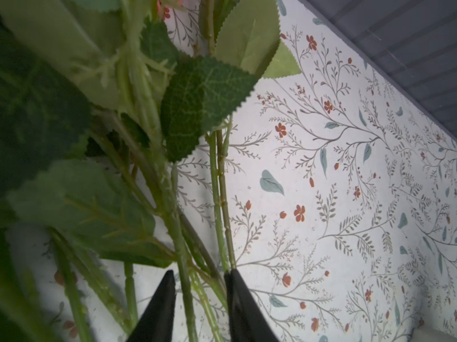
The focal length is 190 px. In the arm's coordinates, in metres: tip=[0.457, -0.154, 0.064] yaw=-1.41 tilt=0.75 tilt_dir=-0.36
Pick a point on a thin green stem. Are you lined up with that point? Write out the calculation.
Thin green stem: pixel (72, 291)
Where the gripper would land if lowered straight down: (170, 259)
Gap right in the picture ≈ -0.057 m
Gap up in the picture ≈ -0.010 m
Picture right, in the arm's axes = (cos(yaw), sin(yaw)) = (cos(-1.41), sin(-1.41)) = (0.160, -0.987)
Picture up, in the arm's axes = (-sin(yaw), cos(yaw)) = (0.987, 0.160)
Move = gap right · picture right + gap up · picture up = -0.057 · (0.160, -0.987) + (-0.010) · (0.987, 0.160) = (-0.019, 0.055) m
New position = tip + move = (0.457, -0.154) + (-0.019, 0.055) = (0.438, -0.099) m
Length of the move = √((-0.019)² + 0.055²) = 0.058 m
Lined up (within 0.02 m)? 0.058 ≥ 0.02, so no
